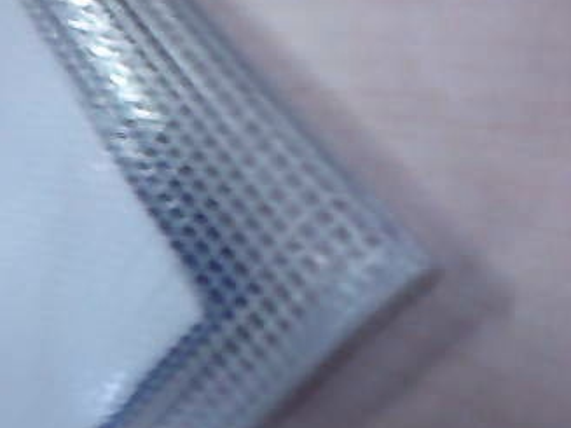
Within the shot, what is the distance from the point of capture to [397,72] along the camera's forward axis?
11.3 cm

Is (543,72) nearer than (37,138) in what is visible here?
Yes

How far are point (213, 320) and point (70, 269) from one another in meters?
0.04

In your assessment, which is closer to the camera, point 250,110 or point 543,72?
point 543,72

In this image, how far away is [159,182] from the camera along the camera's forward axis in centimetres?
13.3

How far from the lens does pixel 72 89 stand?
148 millimetres

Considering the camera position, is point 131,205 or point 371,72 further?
point 131,205

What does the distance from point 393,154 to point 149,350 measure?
52mm

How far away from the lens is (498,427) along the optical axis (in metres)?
0.10

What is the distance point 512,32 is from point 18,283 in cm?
9.9

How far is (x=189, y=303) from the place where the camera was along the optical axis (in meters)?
0.13

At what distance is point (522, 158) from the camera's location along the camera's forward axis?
10.2cm

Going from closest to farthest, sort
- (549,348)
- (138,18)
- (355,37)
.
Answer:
1. (549,348)
2. (355,37)
3. (138,18)

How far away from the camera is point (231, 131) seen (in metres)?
0.13

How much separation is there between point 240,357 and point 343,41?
0.05 meters

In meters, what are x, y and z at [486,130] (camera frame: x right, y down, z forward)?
(0.025, -0.011, 0.105)

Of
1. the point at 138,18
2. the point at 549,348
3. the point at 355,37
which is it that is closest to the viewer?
the point at 549,348

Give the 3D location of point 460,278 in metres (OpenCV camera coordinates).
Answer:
(0.022, 0.008, 0.104)

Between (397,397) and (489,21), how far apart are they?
50 millimetres

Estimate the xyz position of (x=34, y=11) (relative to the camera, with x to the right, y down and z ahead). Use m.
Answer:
(-0.050, -0.040, 0.157)

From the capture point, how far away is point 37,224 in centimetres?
14.9

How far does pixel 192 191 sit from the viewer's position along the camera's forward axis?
12.9 cm

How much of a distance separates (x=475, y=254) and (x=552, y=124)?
0.02m
